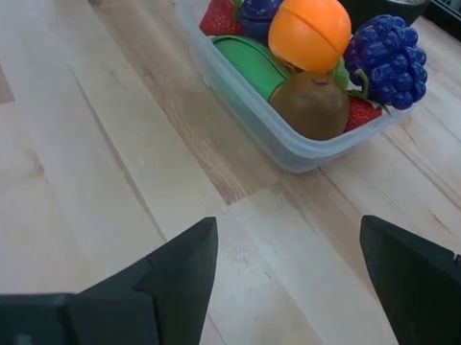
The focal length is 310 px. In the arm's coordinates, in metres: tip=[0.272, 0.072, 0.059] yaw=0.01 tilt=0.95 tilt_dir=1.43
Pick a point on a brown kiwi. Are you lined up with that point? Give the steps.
Brown kiwi: pixel (309, 100)
Where the gripper would land, going straight down: (248, 286)
Error right in the image ≈ 0.024 m
Error up in the image ≈ 0.094 m
Image right, in the arm's axes = (cos(yaw), sin(yaw)) = (cos(0.01), sin(0.01)) = (1.000, 0.010)
Image up, in the arm's axes = (-sin(yaw), cos(yaw)) = (-0.010, 1.000)
Move = error right × image right + error up × image up = 0.024 × (1.000, 0.010) + 0.094 × (-0.010, 1.000) = (0.023, 0.094) m
Goal = tip + move = (0.272, 0.072) + (0.023, 0.094) = (0.295, 0.166) m
Length of the move = √(0.023² + 0.094²) = 0.097 m
Lined up (within 0.02 m)? 0.097 ≥ 0.02, so no
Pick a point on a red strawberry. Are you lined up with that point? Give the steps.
Red strawberry: pixel (219, 24)
Where the gripper would land, going straight down: (248, 286)
Error right in the image ≈ -0.034 m
Error up in the image ≈ 0.185 m
Image right, in the arm's axes = (cos(yaw), sin(yaw)) = (cos(0.01), sin(0.01)) = (1.000, 0.010)
Image up, in the arm's axes = (-sin(yaw), cos(yaw)) = (-0.010, 1.000)
Move = error right × image right + error up × image up = -0.034 × (1.000, 0.010) + 0.185 × (-0.010, 1.000) = (-0.036, 0.185) m
Goal = tip + move = (0.272, 0.072) + (-0.036, 0.185) = (0.236, 0.257) m
Length of the move = √((-0.036)² + 0.185²) = 0.188 m
Lined up (within 0.02 m)? 0.188 ≥ 0.02, so no
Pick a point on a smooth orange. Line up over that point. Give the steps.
Smooth orange: pixel (309, 34)
Where the gripper would land, going straight down: (248, 286)
Error right in the image ≈ 0.020 m
Error up in the image ≈ 0.131 m
Image right, in the arm's axes = (cos(yaw), sin(yaw)) = (cos(0.01), sin(0.01)) = (1.000, 0.010)
Image up, in the arm's axes = (-sin(yaw), cos(yaw)) = (-0.010, 1.000)
Move = error right × image right + error up × image up = 0.020 × (1.000, 0.010) + 0.131 × (-0.010, 1.000) = (0.019, 0.131) m
Goal = tip + move = (0.272, 0.072) + (0.019, 0.131) = (0.291, 0.203) m
Length of the move = √(0.019² + 0.131²) = 0.132 m
Lined up before moving (within 0.02 m)? 0.132 ≥ 0.02, so no
